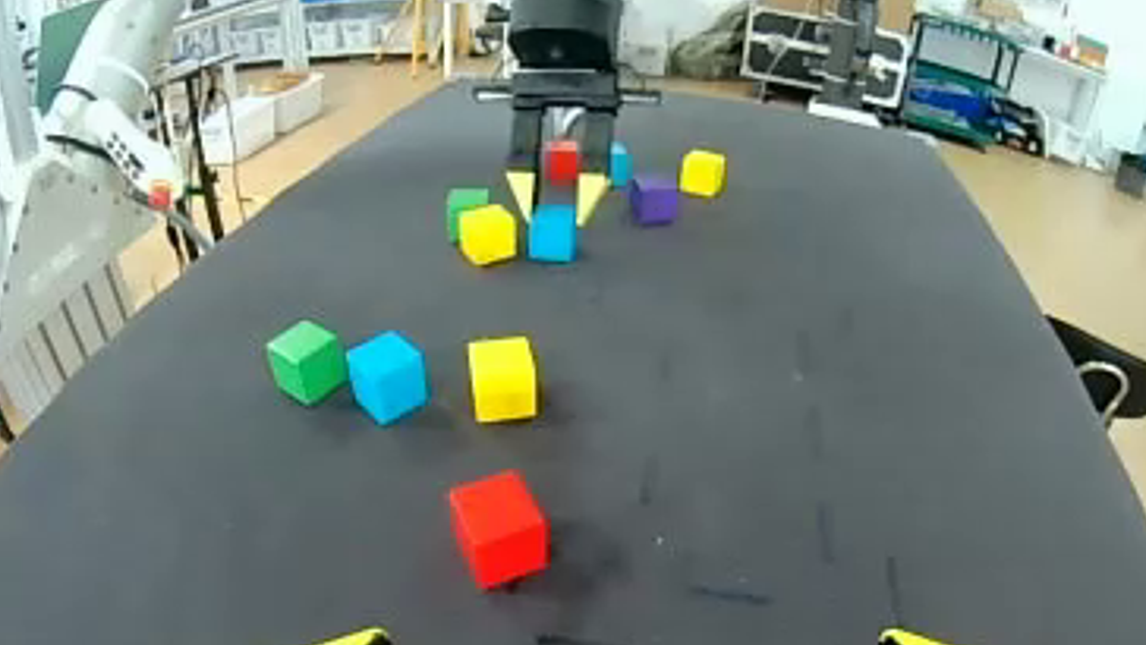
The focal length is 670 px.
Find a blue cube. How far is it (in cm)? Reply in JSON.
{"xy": [391, 385], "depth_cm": 31.0}
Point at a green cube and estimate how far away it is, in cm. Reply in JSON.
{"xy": [306, 360], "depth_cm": 30.9}
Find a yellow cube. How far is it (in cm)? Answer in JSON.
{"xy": [502, 366], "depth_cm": 31.7}
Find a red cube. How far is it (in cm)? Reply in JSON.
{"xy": [502, 527], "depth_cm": 24.4}
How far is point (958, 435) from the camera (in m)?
0.356
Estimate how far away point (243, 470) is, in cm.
28.4
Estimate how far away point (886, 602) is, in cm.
26.8
